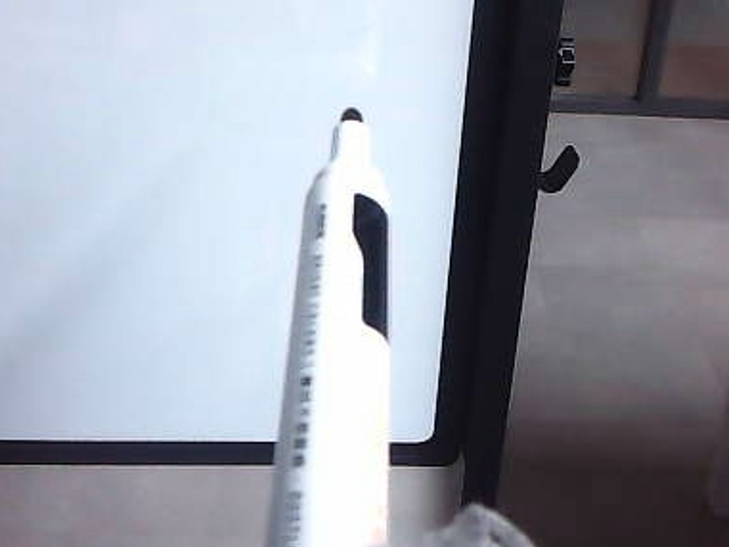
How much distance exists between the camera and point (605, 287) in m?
2.02

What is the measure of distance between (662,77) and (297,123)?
294.9 cm

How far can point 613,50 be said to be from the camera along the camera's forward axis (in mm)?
3023

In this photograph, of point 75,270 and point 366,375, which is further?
point 75,270

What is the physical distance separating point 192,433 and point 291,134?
0.602 feet

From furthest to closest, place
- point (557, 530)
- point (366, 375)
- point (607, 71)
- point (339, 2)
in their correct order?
point (607, 71) → point (557, 530) → point (339, 2) → point (366, 375)

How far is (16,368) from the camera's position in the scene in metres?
0.47

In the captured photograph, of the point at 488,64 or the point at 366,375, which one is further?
the point at 488,64

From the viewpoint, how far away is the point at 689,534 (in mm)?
1371

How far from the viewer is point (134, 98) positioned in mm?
399

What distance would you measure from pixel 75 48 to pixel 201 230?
0.331 ft

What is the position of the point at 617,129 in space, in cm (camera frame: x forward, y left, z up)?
(300.8, -88.7, 50.8)

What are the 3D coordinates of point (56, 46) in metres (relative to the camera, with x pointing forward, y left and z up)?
(0.388, 0.136, 0.100)

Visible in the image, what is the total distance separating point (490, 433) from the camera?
1.563 ft

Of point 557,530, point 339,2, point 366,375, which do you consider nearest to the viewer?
point 366,375

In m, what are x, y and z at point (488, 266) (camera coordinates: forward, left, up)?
(0.427, -0.061, 0.003)

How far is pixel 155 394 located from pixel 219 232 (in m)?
0.10

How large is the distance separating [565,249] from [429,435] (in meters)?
1.75

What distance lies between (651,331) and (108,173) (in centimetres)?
162.8

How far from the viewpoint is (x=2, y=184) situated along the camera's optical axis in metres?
0.42

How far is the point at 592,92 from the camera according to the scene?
3099mm

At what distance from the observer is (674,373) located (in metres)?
1.73
